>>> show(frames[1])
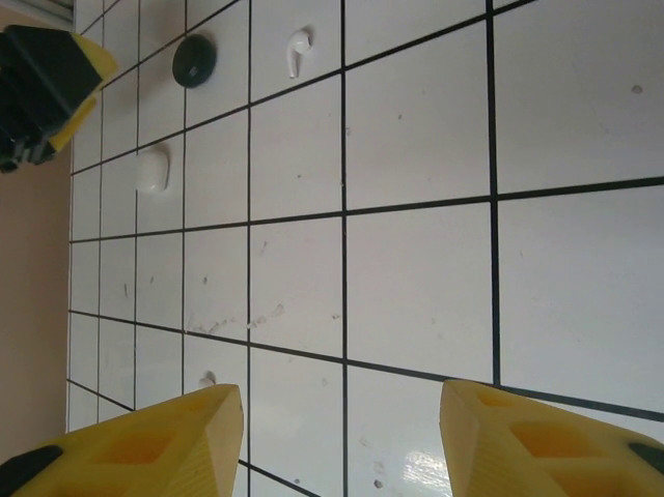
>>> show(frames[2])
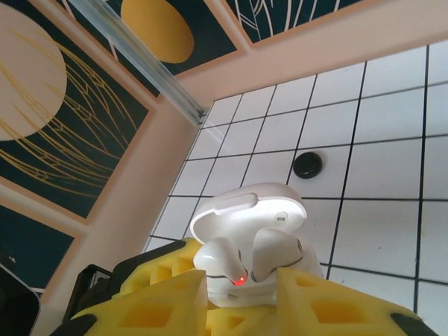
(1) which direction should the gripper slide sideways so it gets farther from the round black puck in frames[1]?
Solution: Right.
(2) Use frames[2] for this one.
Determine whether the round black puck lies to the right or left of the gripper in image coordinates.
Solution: Right.
